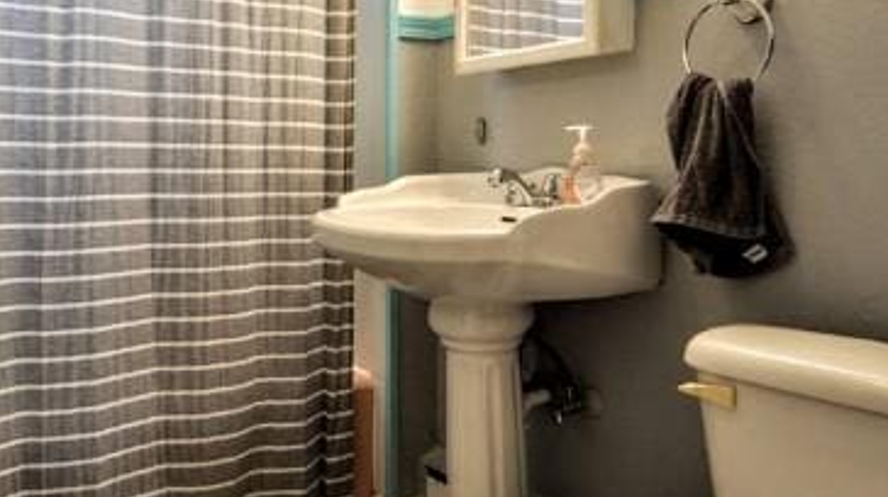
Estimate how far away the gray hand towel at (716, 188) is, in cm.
116.6
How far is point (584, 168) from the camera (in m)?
1.410
